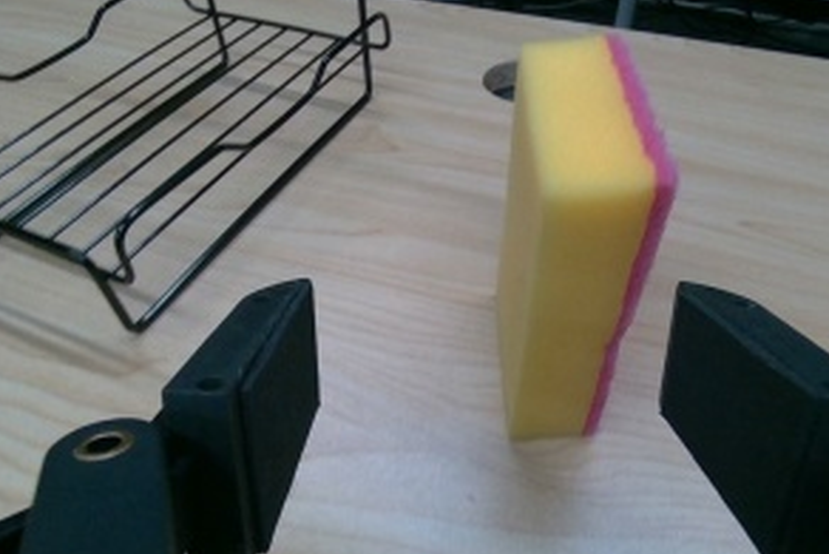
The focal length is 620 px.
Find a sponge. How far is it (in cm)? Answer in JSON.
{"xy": [580, 231], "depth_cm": 13.9}
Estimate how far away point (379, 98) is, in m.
0.362
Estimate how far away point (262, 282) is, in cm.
26.6
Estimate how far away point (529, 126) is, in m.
0.153
